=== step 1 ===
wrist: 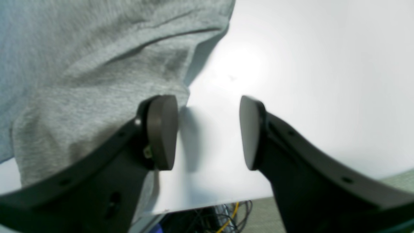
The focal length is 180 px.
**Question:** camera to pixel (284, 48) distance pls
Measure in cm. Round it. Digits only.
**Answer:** 11

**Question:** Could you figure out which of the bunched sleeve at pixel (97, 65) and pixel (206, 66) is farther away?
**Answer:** bunched sleeve at pixel (97, 65)

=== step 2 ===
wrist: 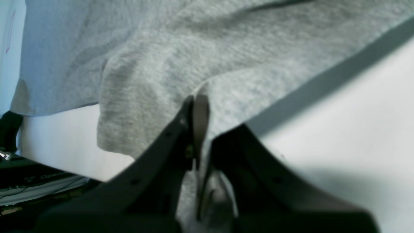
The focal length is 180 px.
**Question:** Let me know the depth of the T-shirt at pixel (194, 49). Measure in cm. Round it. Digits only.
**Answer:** 13

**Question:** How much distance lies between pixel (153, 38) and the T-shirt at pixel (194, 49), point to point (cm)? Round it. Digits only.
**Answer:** 4

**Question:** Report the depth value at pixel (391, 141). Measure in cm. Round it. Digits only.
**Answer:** 8

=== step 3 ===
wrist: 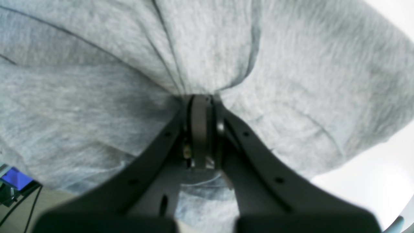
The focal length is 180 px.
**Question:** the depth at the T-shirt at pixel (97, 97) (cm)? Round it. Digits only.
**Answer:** 13

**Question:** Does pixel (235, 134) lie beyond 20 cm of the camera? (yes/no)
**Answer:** no

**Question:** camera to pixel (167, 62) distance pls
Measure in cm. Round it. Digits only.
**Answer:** 12

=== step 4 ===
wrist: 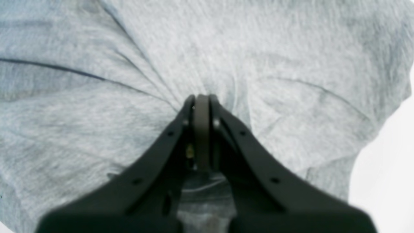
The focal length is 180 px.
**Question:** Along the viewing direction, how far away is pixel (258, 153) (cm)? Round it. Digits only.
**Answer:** 7

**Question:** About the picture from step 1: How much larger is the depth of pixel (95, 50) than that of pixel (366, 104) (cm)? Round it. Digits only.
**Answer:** 5

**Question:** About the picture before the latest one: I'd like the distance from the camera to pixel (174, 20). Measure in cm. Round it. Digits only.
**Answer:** 11

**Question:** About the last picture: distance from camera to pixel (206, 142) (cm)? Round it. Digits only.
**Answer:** 10

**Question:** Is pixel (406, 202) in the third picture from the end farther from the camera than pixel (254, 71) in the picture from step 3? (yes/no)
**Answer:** no

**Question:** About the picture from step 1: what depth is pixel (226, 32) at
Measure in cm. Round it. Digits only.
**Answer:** 12

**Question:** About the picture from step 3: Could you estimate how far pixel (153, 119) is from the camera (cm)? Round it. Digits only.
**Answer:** 13

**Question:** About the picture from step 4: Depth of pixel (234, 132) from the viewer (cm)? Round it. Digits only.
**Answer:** 9

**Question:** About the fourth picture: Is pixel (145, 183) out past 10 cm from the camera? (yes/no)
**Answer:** no

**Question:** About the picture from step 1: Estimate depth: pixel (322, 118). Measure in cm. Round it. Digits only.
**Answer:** 10

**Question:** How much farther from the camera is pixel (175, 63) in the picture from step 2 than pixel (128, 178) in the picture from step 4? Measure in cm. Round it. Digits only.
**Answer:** 8

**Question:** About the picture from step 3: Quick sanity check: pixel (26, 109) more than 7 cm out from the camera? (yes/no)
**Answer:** yes

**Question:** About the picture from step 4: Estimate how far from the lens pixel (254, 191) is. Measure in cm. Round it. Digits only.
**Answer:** 6

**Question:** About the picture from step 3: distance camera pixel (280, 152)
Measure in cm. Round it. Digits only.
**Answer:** 14

